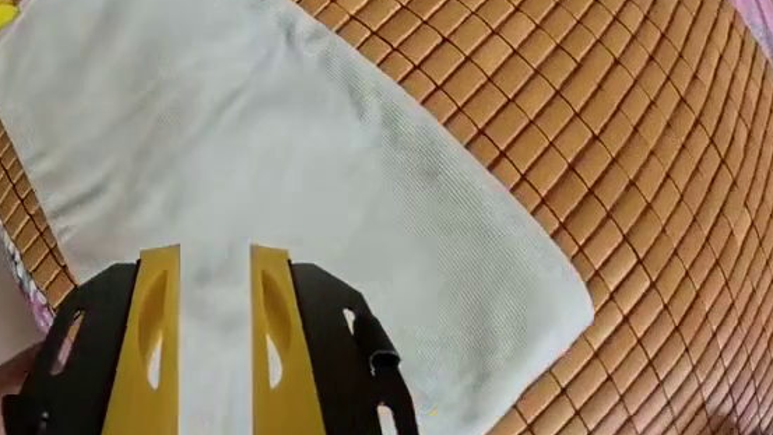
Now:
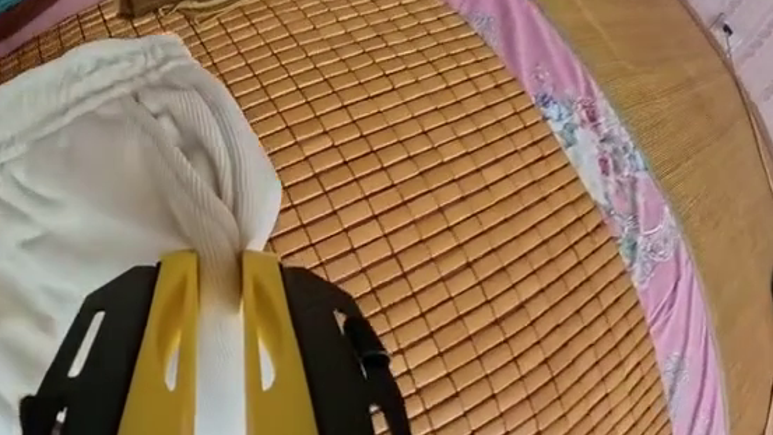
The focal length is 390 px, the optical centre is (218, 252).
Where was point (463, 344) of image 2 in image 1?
[555, 12]
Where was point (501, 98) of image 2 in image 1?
out of view
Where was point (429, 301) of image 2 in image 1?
out of view
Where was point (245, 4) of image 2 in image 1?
out of view
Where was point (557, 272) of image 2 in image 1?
out of view
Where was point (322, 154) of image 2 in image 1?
out of view
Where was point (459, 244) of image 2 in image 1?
out of view
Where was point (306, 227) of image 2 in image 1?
out of view
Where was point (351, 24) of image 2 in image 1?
out of view
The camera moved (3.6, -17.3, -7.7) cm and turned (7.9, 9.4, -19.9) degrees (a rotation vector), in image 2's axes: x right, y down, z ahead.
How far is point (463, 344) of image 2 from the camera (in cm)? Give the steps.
Match in image 1: (555, 12)
Lens distortion: too large to triangulate
Estimated depth ≈ 37.6 cm
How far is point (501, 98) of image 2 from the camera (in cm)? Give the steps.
Match in image 1: out of view, so can't triangulate
Estimated depth ≈ 44.2 cm
